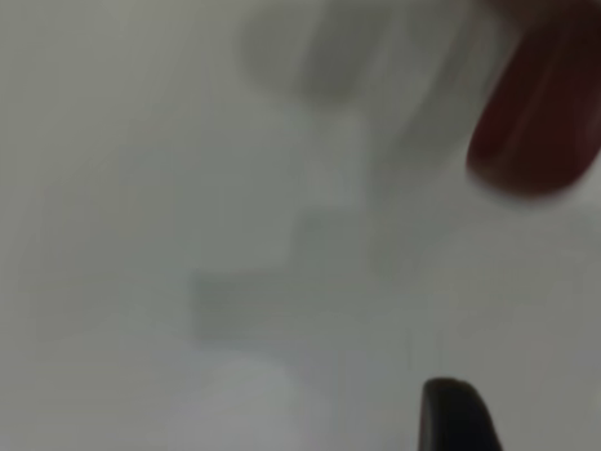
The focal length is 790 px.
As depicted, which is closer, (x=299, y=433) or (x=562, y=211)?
(x=562, y=211)

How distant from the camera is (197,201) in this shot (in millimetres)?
246

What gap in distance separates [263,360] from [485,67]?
11.3 centimetres

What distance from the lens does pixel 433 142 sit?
0.766ft

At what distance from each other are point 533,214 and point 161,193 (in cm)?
11.3

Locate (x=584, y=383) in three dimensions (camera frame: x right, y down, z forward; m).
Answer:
(0.087, 0.049, 0.243)

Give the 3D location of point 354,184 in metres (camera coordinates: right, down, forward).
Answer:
(0.016, -0.012, 0.239)

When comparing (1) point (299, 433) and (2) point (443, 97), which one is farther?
(1) point (299, 433)

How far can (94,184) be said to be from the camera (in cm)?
24.8

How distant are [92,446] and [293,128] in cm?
13.0

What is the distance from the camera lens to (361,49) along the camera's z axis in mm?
230

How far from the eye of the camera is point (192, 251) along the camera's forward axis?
0.818 feet

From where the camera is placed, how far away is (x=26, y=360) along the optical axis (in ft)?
0.868

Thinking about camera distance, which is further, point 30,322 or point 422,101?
point 30,322

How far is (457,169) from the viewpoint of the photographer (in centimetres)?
23.4

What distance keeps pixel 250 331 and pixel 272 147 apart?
60mm

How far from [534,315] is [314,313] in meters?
0.067

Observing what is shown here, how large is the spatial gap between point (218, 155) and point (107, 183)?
37mm

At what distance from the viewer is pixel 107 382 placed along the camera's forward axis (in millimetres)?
263

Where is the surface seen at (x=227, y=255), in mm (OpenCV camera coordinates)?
(-23, 10, 248)

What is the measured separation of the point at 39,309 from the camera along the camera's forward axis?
26.0cm
